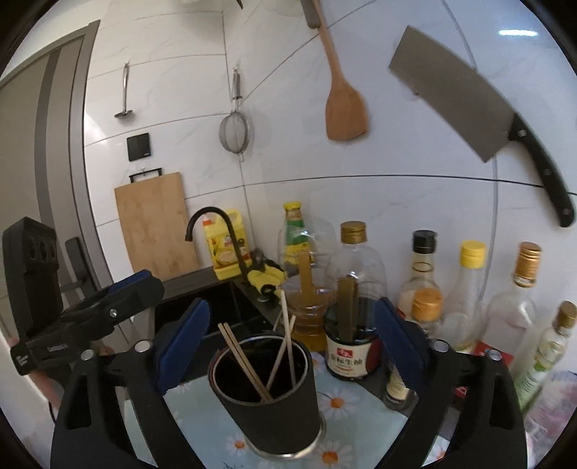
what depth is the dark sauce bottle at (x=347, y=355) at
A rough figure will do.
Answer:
0.29 m.
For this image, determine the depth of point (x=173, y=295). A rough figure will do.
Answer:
0.70 m.
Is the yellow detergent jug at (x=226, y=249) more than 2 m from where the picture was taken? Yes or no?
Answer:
No.
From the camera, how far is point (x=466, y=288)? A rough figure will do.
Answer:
0.18 m.
